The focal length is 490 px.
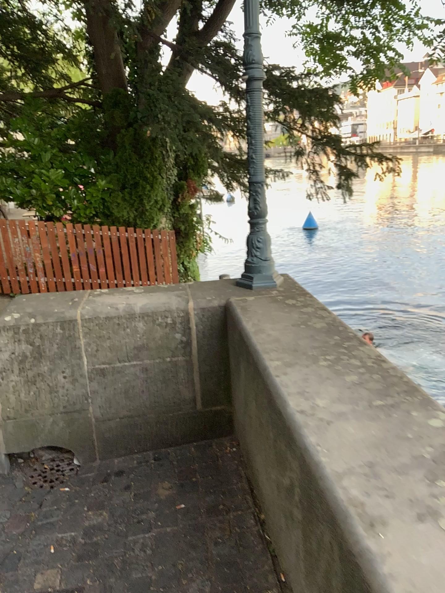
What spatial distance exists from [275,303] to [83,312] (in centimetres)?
95

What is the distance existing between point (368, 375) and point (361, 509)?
24.4 inches

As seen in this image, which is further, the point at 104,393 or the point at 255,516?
the point at 104,393

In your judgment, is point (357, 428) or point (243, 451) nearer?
point (357, 428)

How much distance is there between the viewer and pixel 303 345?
1.86 m

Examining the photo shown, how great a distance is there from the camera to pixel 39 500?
2336 millimetres

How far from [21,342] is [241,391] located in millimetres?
1115

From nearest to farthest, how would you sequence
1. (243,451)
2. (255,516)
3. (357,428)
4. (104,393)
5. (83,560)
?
(357,428), (83,560), (255,516), (243,451), (104,393)

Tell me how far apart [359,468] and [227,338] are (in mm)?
1395

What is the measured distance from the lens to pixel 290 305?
2311mm

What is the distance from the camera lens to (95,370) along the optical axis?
252 centimetres

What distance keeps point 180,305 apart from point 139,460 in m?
0.84

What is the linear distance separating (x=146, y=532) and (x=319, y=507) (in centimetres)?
118

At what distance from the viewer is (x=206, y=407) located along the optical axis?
2.66 meters

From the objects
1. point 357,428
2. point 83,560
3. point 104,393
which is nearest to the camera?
point 357,428

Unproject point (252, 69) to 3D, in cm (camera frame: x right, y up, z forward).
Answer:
(15, 114, 250)

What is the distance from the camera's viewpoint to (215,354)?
2.58 metres

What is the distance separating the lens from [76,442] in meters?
2.61

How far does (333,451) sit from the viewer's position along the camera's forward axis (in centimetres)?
121

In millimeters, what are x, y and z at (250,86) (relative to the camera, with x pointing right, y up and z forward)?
(135, 1052, 2490)

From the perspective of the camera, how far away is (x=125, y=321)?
2.48m

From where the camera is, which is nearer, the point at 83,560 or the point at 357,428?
the point at 357,428

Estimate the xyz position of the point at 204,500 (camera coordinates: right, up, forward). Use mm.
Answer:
(-87, -920, 2215)
